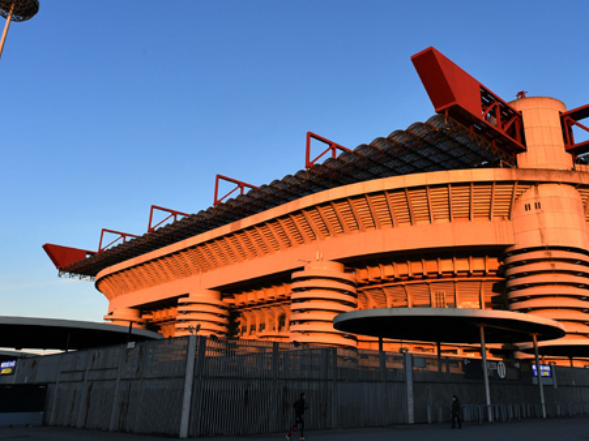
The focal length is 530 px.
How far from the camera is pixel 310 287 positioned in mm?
51501

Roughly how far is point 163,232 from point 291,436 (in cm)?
5974

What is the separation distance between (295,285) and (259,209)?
1378 cm

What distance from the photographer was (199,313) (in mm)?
67431

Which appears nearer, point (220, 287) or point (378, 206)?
point (378, 206)

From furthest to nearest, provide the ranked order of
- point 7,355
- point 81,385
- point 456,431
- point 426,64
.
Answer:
1. point 7,355
2. point 426,64
3. point 81,385
4. point 456,431

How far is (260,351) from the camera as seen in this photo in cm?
2050

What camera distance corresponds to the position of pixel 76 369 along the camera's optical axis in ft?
86.3

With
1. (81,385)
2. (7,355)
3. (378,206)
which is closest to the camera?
(81,385)

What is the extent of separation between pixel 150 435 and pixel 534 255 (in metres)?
34.2

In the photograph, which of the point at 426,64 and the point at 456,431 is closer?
the point at 456,431

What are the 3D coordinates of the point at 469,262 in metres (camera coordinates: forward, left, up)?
(48.04, -16.22, -3.94)

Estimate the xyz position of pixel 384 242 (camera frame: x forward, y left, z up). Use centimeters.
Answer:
(4846, -830, -198)

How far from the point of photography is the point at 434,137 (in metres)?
45.2

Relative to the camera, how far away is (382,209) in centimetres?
4832

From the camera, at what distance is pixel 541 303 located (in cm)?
4119

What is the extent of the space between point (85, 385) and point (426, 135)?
3178 cm

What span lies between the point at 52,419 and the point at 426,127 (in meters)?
32.7

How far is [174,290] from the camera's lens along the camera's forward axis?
241 feet

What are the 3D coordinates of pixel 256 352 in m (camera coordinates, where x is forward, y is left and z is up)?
(20.36, 1.39, -4.99)

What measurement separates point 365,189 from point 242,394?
101 feet

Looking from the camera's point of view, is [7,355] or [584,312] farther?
[7,355]

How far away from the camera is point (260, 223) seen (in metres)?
57.7
